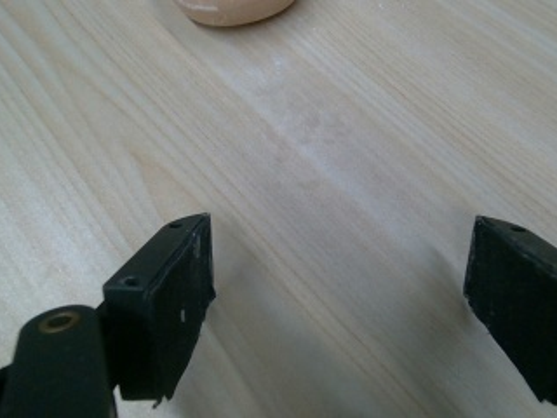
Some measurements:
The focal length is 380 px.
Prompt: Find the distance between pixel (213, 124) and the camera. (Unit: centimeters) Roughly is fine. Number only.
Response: 13

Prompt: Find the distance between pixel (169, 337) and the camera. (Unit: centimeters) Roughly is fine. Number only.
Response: 7

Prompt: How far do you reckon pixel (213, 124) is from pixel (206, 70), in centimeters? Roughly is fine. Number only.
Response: 2

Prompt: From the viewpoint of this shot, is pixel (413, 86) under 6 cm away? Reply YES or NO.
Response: NO.

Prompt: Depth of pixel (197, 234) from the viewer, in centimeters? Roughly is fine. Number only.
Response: 8

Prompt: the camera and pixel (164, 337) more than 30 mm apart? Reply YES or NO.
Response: YES.

